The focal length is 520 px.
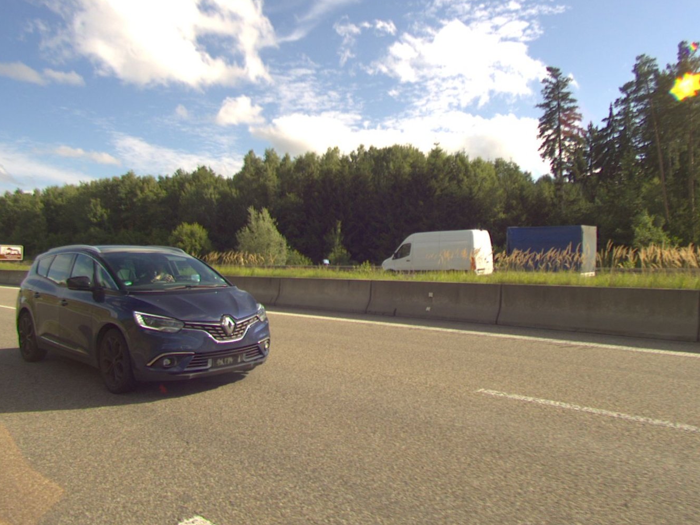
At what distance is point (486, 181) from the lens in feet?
228

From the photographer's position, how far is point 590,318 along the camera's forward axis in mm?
9502

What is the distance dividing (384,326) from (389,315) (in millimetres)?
1788

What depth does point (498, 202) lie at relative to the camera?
62.9m

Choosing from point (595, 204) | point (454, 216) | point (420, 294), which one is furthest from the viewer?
point (595, 204)

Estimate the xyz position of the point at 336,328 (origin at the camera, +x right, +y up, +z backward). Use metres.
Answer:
(-0.26, -1.30, -10.69)

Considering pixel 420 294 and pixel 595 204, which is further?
pixel 595 204

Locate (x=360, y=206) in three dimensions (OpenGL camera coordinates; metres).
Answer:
(1.60, 7.86, -75.25)

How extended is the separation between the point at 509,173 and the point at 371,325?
71889 mm

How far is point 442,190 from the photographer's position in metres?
67.2

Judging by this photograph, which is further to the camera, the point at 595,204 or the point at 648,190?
the point at 595,204

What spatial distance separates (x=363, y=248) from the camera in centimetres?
7305

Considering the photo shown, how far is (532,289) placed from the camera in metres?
10.3

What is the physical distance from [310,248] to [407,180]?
663 inches

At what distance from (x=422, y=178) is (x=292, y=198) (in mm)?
21460

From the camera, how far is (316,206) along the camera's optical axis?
7758cm

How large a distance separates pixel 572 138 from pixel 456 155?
15603 mm

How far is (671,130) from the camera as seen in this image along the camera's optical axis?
62103 mm

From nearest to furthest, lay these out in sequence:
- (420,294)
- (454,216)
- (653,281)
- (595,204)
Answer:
(653,281) < (420,294) < (454,216) < (595,204)

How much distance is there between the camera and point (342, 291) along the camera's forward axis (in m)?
13.8

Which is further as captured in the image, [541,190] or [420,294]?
[541,190]

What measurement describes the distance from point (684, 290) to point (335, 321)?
6815 millimetres

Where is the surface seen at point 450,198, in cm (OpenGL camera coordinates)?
(1272, 779, -6535)
